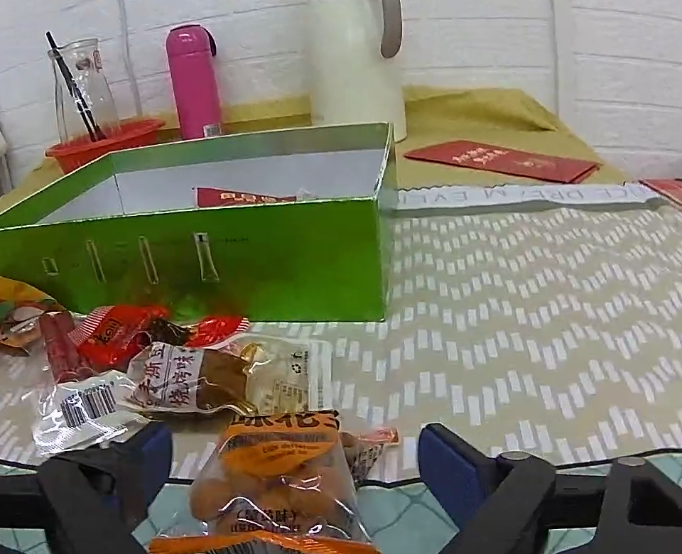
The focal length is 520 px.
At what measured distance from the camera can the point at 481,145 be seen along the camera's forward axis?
2.026ft

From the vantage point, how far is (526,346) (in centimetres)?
24.7

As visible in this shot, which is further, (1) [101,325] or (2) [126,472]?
(1) [101,325]

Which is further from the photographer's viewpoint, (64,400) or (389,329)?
(389,329)

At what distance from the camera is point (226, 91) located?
774mm

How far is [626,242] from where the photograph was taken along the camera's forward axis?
344 mm

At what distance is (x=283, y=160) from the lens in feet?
1.500

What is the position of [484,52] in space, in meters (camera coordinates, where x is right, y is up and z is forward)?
(0.218, 0.335, 0.727)

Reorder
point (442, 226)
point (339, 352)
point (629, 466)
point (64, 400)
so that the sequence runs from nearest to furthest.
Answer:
point (629, 466) → point (64, 400) → point (339, 352) → point (442, 226)

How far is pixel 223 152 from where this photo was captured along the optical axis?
461mm

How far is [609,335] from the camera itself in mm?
245

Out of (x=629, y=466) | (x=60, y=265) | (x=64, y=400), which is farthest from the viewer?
(x=60, y=265)

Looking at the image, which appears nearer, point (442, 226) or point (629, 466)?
point (629, 466)

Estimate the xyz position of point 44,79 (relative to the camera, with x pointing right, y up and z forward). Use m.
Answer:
(-0.501, 0.349, 0.765)

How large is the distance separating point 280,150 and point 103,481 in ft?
1.298

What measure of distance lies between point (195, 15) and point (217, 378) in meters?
0.695

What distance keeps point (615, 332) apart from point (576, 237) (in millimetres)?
125

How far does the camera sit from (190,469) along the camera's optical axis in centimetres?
19.4

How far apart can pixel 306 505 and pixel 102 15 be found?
844 millimetres

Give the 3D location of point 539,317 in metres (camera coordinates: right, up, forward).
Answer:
(0.107, -0.021, 0.270)

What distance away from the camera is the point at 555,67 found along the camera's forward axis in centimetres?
72.6

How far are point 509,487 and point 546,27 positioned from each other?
79.7cm

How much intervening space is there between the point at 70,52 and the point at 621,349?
721 mm
